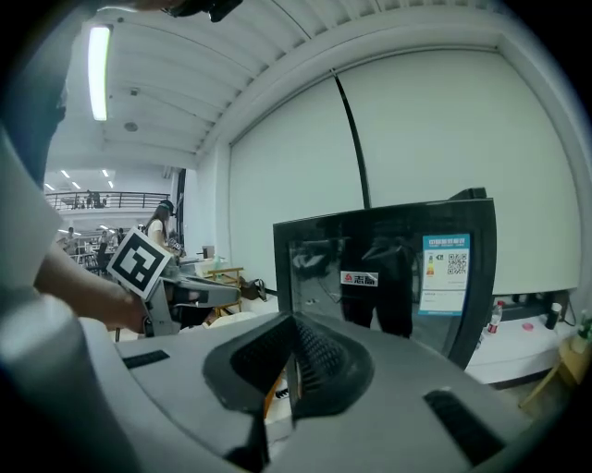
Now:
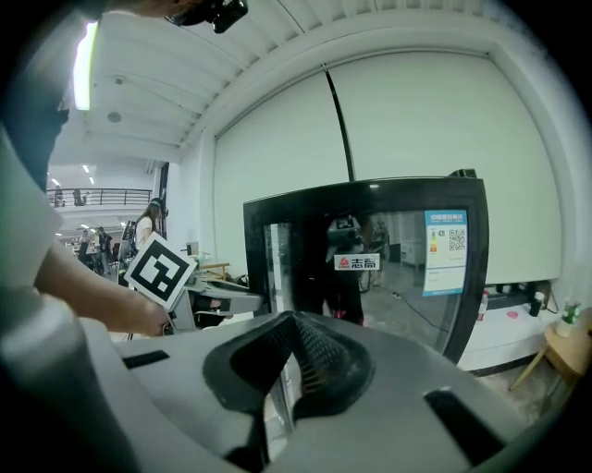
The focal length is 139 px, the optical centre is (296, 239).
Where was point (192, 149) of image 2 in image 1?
[208, 156]
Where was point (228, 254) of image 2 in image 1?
[242, 258]
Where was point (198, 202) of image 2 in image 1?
[214, 208]
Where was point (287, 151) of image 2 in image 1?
[299, 158]
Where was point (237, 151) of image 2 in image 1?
[251, 158]
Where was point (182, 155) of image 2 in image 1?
[198, 162]
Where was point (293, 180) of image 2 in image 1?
[306, 188]
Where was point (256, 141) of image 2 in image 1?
[269, 149]
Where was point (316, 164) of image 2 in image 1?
[329, 172]
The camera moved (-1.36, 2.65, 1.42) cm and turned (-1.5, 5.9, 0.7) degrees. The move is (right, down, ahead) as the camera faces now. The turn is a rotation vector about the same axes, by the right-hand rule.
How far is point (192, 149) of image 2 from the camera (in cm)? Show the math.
In image 1: (208, 156)
Lens distortion: too large to triangulate
Estimated depth ≈ 169.1 cm
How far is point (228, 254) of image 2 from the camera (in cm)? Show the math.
In image 1: (242, 258)
Lens distortion: small
Without the rotation = (242, 258) rotated by (1.5, -5.9, -0.7) degrees = (225, 256)
Disparity in x = 225 - 228 = -3 px, too small to triangulate
Estimated depth ≈ 159.7 cm
